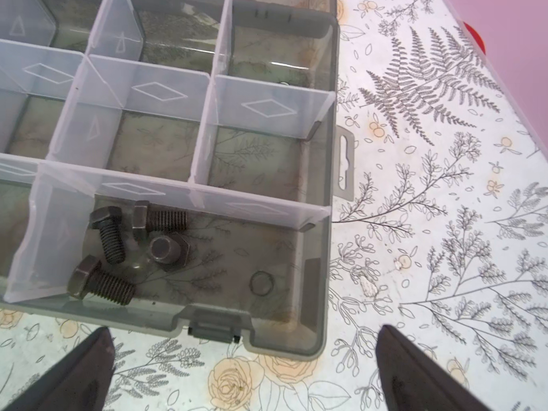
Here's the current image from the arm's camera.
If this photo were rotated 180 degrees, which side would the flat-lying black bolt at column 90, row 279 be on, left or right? Right.
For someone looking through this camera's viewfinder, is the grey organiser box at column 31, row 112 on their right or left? Left.
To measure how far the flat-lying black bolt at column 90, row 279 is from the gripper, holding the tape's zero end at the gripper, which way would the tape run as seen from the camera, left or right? Left.
